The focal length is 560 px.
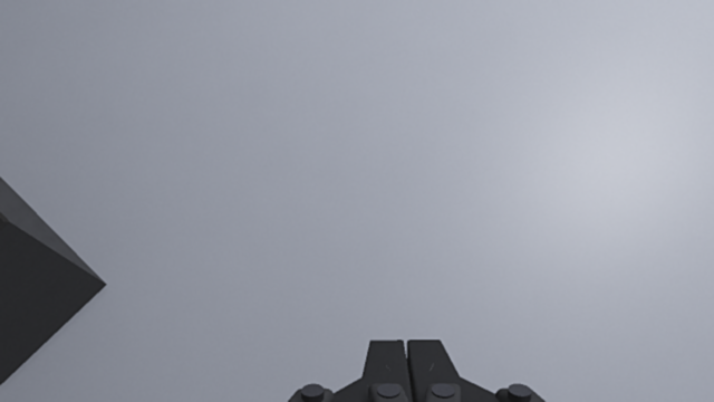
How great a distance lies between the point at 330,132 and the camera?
0.631ft

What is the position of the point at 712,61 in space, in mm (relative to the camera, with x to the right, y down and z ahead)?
(124, -48, 196)

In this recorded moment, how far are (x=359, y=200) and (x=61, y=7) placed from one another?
149 mm

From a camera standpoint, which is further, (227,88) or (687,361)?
(227,88)

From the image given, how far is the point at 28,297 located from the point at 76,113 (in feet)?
0.262

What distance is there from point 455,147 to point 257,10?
97mm

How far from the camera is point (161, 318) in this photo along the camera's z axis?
0.167 metres

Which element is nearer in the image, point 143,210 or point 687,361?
point 687,361

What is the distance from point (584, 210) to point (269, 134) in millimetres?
106

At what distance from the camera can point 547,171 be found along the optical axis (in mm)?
181

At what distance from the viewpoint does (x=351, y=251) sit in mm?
173

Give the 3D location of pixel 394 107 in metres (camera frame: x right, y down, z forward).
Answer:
(0.013, -0.032, 0.195)

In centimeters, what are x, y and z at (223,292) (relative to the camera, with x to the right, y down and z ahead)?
(-4.0, 2.8, 17.0)

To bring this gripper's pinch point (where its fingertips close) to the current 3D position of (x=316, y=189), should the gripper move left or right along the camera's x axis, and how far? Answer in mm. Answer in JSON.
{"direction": "left", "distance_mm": 25}

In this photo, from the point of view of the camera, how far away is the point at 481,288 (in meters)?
0.166

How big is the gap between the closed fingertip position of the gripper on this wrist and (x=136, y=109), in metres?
0.132

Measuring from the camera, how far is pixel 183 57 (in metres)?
0.210

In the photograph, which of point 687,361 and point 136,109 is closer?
point 687,361

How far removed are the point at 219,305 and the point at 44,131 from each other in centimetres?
9.5

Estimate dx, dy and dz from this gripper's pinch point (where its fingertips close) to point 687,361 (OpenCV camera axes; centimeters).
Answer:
(7.9, 0.3, 1.4)

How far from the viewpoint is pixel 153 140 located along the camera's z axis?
0.640 feet

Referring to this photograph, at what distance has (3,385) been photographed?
162 millimetres

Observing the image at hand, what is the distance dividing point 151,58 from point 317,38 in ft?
0.207

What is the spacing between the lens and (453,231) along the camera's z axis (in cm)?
17.4
